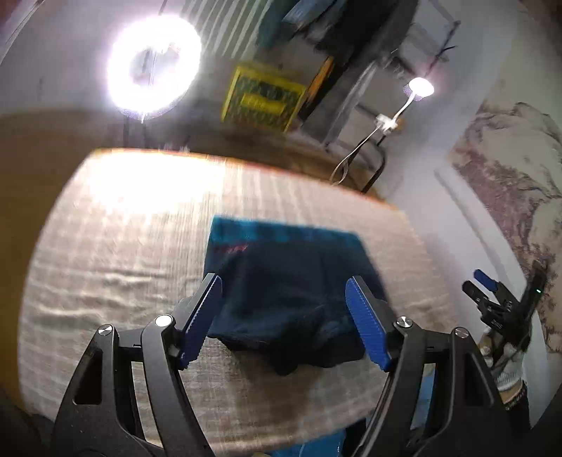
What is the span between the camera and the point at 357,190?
4.790 feet

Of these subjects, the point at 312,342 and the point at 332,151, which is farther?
the point at 332,151

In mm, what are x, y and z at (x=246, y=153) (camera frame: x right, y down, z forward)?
(-205, -435, 1252)

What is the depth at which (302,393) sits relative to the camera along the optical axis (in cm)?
25.7

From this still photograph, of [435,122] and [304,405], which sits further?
[435,122]

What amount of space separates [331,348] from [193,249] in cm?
27.5

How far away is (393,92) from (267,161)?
3.638ft

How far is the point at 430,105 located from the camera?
119.2 centimetres

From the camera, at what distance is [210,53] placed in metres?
0.715

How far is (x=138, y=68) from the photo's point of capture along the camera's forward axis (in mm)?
362

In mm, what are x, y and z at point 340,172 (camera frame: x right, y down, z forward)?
(453, -405, 1592)

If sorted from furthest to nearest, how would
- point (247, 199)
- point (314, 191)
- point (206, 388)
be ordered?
point (314, 191) > point (247, 199) > point (206, 388)

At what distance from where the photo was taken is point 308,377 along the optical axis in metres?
0.279

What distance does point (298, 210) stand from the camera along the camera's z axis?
1.828 ft

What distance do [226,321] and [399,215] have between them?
84.1 centimetres

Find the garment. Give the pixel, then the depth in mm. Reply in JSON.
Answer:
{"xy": [288, 292], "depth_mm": 303}

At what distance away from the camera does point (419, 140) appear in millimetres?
1324

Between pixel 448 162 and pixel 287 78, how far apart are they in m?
1.127
